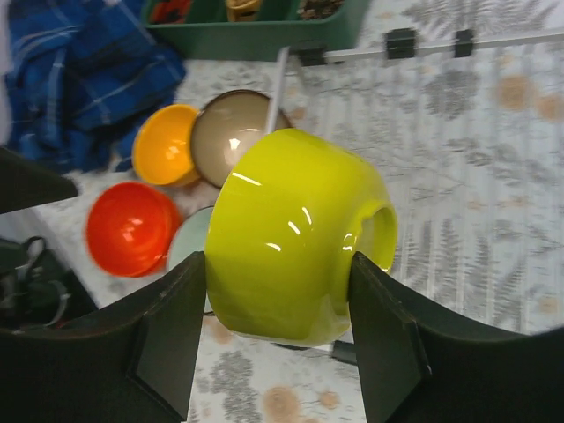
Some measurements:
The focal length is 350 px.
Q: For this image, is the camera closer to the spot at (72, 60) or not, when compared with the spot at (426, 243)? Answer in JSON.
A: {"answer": false}
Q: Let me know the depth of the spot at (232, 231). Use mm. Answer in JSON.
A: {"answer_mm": 135}
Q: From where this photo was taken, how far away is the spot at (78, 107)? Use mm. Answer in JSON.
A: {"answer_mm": 506}
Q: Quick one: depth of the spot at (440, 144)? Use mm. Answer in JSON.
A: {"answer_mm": 371}
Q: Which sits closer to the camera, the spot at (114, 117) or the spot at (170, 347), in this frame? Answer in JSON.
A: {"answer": "spot at (170, 347)"}
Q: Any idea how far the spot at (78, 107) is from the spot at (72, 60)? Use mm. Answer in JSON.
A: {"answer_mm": 73}
